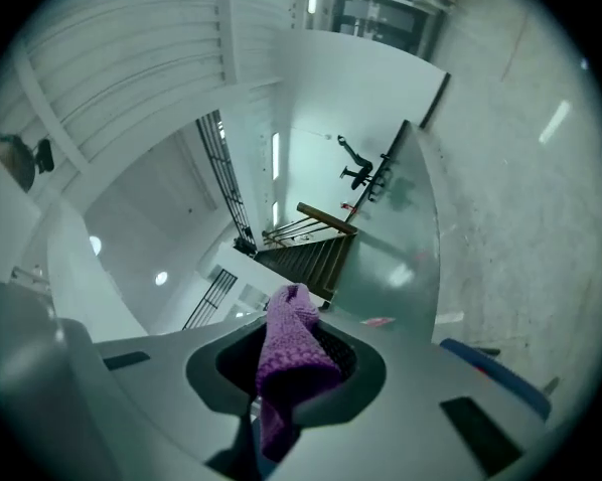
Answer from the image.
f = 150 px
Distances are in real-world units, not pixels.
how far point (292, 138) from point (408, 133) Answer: 221 centimetres.
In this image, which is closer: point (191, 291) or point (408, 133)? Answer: Point (408, 133).
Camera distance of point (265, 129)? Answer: 261 centimetres.
